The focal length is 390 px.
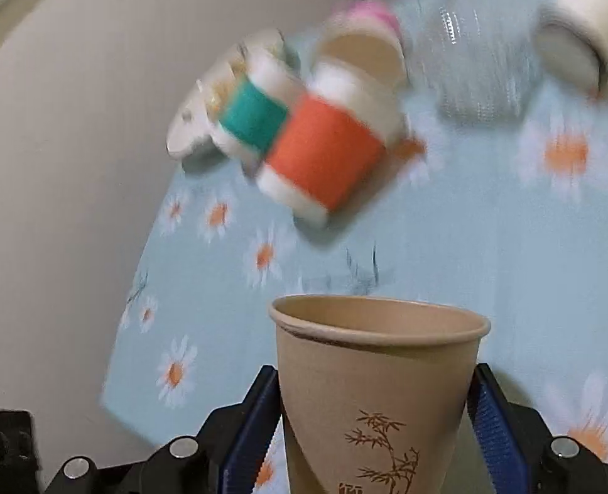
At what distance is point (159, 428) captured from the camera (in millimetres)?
299

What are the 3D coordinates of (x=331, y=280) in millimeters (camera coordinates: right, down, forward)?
(17, 21, 243)

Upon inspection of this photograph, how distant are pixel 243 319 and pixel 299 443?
7.40 inches

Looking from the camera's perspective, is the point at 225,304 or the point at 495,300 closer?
the point at 495,300

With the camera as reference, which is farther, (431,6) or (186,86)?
(186,86)

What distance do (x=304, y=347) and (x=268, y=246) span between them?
21.1cm

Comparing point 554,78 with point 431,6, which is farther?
point 431,6

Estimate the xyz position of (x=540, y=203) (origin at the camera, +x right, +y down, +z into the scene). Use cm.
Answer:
(12.2, -2.5, 17.3)

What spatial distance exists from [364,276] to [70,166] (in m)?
0.647

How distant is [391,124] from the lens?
0.756ft

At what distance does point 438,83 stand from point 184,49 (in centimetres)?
79.5

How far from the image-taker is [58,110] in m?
0.598

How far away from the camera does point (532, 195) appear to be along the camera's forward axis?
178mm

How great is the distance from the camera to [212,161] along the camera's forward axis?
445mm

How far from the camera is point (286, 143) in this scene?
0.779 feet

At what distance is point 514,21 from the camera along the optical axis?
17.8 centimetres

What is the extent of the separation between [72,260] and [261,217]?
19.64 inches

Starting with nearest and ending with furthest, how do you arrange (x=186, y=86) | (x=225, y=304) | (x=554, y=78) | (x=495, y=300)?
(x=495, y=300) < (x=554, y=78) < (x=225, y=304) < (x=186, y=86)

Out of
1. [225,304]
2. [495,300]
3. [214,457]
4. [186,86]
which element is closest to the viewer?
[214,457]

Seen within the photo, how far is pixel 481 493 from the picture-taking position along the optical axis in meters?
0.130

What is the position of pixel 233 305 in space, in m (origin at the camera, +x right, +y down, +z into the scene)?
(-0.055, 0.044, 0.297)

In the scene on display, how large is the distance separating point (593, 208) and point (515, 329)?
0.075m

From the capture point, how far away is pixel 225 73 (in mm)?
505
